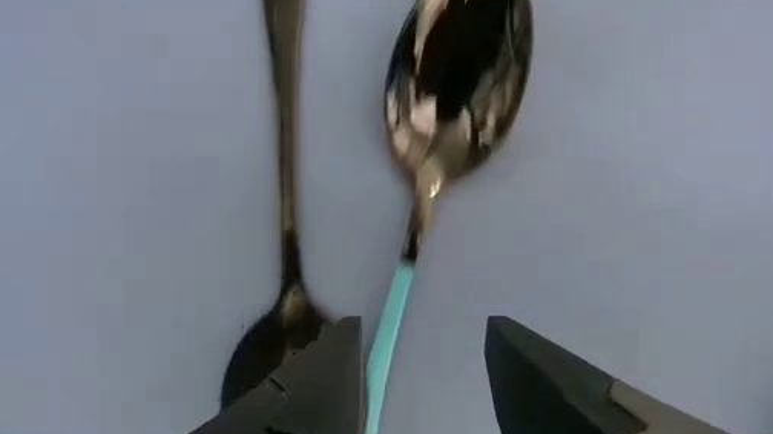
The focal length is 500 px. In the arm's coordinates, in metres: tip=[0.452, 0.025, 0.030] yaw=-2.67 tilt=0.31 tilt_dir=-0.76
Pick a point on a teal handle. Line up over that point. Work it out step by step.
Teal handle: at (391, 313)
Going straight down, the gripper lands at: (441, 317)
Error right in the image: about -0.014 m
Error up in the image: about 0.001 m
Image right, in the arm's axes = (cos(yaw), sin(yaw)) = (cos(-2.67), sin(-2.67)) = (-0.891, -0.454)
Image up, in the arm's axes = (-sin(yaw), cos(yaw)) = (0.454, -0.891)
Move = error right * image right + error up * image up = -0.014 * (-0.891, -0.454) + 0.001 * (0.454, -0.891) = (0.013, 0.005) m
Goal = tip + move = (0.452, 0.025) + (0.013, 0.005) = (0.465, 0.030) m
Distance to move = sqrt(0.013^2 + 0.005^2) = 0.014 m
Lined up before the move (within 0.02 m)? 0.014 < 0.02, so yes
